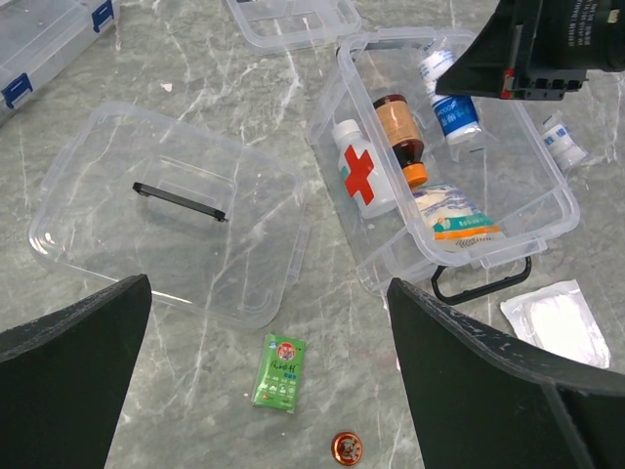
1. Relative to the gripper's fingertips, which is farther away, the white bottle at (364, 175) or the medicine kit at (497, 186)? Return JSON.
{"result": "medicine kit"}
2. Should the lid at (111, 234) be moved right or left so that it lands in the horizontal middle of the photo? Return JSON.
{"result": "right"}
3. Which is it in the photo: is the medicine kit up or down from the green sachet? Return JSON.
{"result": "up"}
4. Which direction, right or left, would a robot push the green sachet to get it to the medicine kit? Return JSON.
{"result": "right"}
